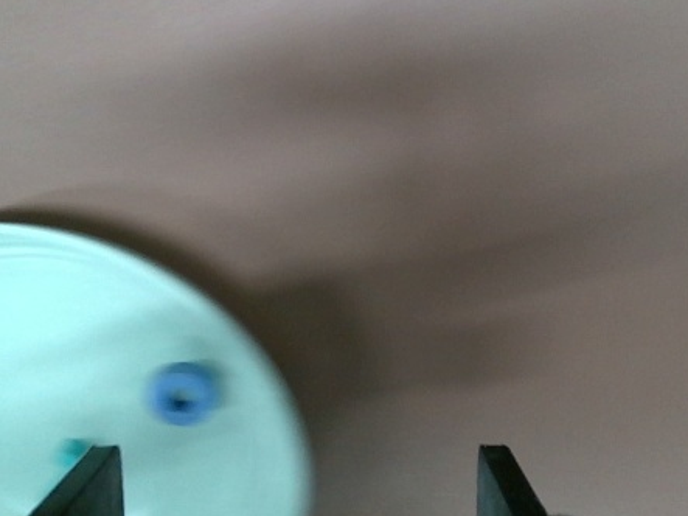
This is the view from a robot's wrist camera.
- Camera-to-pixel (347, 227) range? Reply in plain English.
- Approximately 21.1 centimeters.
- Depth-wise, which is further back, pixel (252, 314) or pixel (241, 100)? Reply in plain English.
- Pixel (252, 314), I'd say.
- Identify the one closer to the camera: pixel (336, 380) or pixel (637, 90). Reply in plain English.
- Closer: pixel (637, 90)
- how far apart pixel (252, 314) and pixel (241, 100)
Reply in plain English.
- About 7.8 centimeters, straight-line.
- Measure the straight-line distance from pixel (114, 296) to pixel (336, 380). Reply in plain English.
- About 8.8 centimeters, straight-line.
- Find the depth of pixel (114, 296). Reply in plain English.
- Pixel (114, 296) sits about 21.4 centimeters away.
